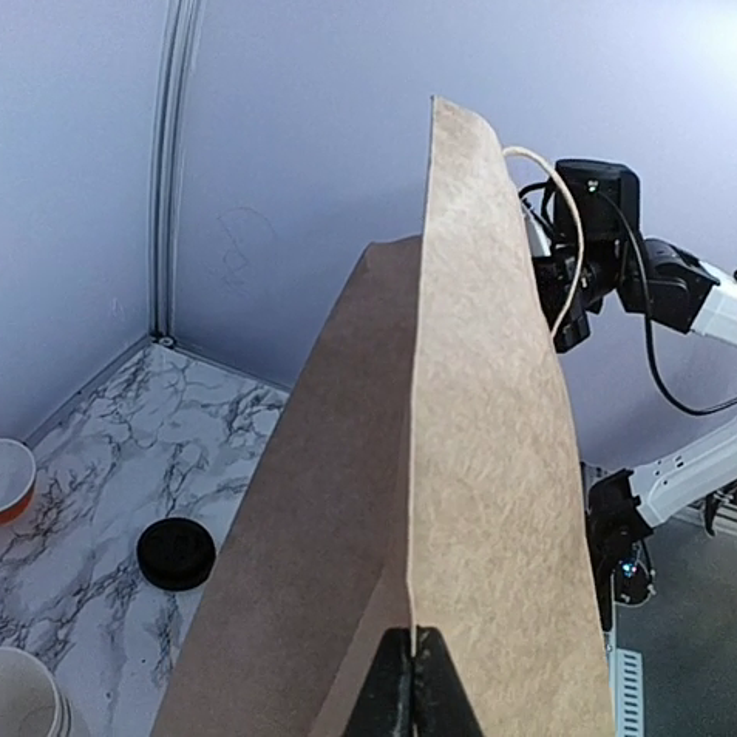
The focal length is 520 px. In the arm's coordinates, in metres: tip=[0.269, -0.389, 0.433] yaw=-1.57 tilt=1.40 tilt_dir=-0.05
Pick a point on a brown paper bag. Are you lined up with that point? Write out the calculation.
Brown paper bag: at (445, 550)
Going straight down, the gripper lands at: (413, 647)
Gap right in the image ≈ 0.003 m
Gap up in the image ≈ 0.014 m
Image right, in the arm's axes = (cos(yaw), sin(yaw)) = (cos(-1.57), sin(-1.57)) = (0.001, -1.000)
Image up, in the arm's axes = (-sin(yaw), cos(yaw)) = (1.000, 0.001)
Move = gap right * image right + gap up * image up = 0.003 * (0.001, -1.000) + 0.014 * (1.000, 0.001) = (0.014, -0.003) m
Goal = tip + move = (0.269, -0.389) + (0.014, -0.003) = (0.283, -0.392) m
Length of the move = sqrt(0.014^2 + (-0.003)^2) = 0.014 m
Lined up (within 0.02 m)? 0.014 < 0.02, so yes
